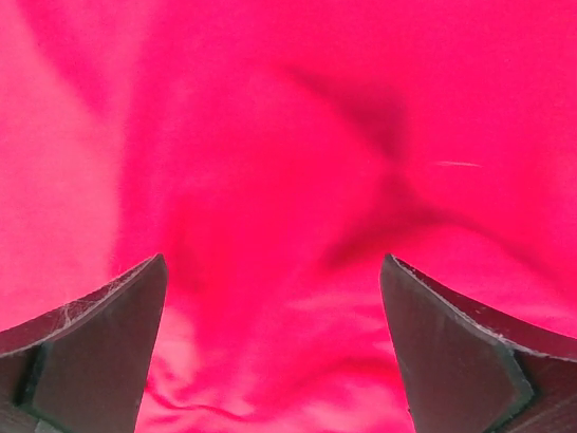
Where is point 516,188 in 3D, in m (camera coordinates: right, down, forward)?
(0.096, -0.012, 0.175)

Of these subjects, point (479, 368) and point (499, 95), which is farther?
point (499, 95)

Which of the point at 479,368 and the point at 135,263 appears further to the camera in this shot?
the point at 135,263

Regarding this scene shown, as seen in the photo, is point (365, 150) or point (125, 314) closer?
point (125, 314)

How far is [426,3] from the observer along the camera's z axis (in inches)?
6.36

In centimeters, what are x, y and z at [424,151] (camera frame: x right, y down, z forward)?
(5.7, -2.8, 17.6)

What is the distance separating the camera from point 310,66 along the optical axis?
0.173 meters

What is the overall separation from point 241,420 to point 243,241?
0.101 meters

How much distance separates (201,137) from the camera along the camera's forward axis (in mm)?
187

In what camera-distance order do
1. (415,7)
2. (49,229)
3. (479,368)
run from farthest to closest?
1. (49,229)
2. (415,7)
3. (479,368)

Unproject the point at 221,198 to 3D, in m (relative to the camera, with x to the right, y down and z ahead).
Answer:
(-0.032, -0.009, 0.193)

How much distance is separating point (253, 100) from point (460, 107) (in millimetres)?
87

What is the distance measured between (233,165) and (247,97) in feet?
0.101

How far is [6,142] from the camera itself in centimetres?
20.3

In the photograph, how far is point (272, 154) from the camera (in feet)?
0.607

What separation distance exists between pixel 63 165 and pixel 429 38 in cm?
17.9

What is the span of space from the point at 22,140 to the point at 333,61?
15.8cm

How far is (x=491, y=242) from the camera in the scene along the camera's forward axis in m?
0.182

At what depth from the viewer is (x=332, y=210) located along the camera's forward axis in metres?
0.188

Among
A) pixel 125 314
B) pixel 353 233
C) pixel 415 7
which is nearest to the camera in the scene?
pixel 125 314

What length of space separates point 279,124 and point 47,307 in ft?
0.545

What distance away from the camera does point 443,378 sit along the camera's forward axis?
9.6 cm

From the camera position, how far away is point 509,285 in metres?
0.185
